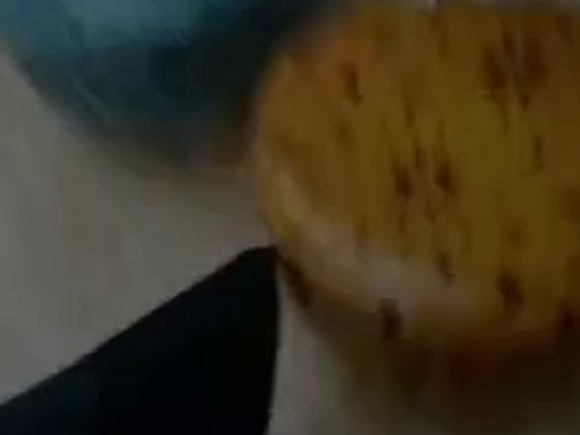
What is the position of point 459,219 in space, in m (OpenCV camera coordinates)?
(0.020, 0.000, 0.095)

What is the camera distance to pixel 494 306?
0.295 ft

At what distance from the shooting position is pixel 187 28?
0.13 meters

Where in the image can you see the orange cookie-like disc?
[469,170]

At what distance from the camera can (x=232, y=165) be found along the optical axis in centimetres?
15.8

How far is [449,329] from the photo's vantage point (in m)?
0.09

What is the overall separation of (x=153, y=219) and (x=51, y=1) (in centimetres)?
4.3

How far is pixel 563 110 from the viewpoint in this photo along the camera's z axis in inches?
3.97

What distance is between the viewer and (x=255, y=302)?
3.61 inches

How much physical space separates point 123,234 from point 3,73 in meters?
0.05

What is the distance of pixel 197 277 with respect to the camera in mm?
145

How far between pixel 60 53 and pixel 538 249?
84 mm

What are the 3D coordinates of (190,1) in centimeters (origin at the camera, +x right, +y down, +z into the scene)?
(-1.6, -3.5, 13.0)

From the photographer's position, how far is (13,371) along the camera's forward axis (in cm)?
14.1
